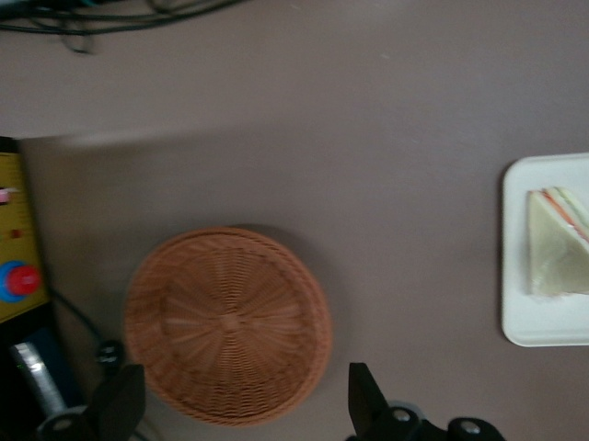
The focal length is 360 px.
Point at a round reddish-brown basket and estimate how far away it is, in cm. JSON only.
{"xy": [228, 323], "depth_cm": 53.4}
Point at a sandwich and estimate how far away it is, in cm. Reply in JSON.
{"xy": [554, 246], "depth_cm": 48.4}
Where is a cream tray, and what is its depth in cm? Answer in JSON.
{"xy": [543, 322], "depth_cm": 49.9}
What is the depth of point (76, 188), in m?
0.542
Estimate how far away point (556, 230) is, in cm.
48.1
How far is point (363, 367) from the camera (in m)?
0.132
